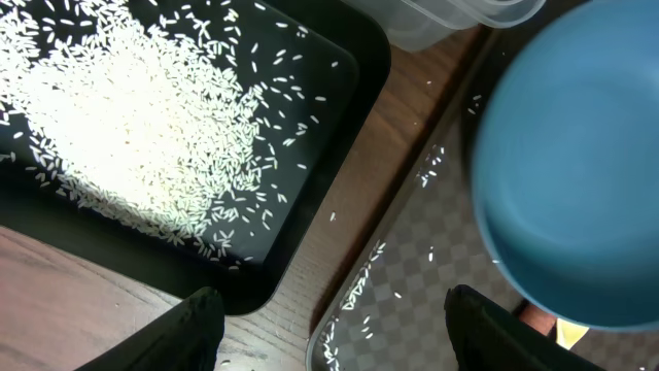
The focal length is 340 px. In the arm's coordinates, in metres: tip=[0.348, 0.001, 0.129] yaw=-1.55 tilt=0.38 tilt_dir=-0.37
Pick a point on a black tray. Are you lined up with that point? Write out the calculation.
Black tray: pixel (346, 39)
Going straight down, the gripper lands at: (303, 223)
Gap right in the picture ≈ 0.027 m
Gap up in the picture ≈ 0.112 m
Picture right, in the arm's axes = (cos(yaw), sin(yaw)) = (cos(-1.55), sin(-1.55)) = (0.021, -1.000)
Picture up, in the arm's axes = (-sin(yaw), cos(yaw)) = (1.000, 0.021)
Move = gap right * picture right + gap up * picture up = 0.027 * (0.021, -1.000) + 0.112 * (1.000, 0.021) = (0.113, -0.025) m
Target = tip + move = (0.348, 0.001) + (0.113, -0.025) = (0.461, -0.024) m
Distance to move = sqrt(0.113^2 + (-0.025)^2) = 0.116 m
Lined up (within 0.02 m)? 0.116 >= 0.02, so no
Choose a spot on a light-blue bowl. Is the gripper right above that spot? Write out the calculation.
Light-blue bowl: pixel (566, 164)
Going straight down, the gripper lands at: (303, 223)
Gap right in the picture ≈ 0.191 m
Gap up in the picture ≈ 0.035 m
Picture right, in the arm's axes = (cos(yaw), sin(yaw)) = (cos(-1.55), sin(-1.55)) = (0.021, -1.000)
Picture up, in the arm's axes = (-sin(yaw), cos(yaw)) = (1.000, 0.021)
Move = gap right * picture right + gap up * picture up = 0.191 * (0.021, -1.000) + 0.035 * (1.000, 0.021) = (0.039, -0.190) m
Target = tip + move = (0.348, 0.001) + (0.039, -0.190) = (0.387, -0.189) m
Distance to move = sqrt(0.039^2 + (-0.190)^2) = 0.194 m
Lined up (within 0.02 m)? 0.194 >= 0.02, so no
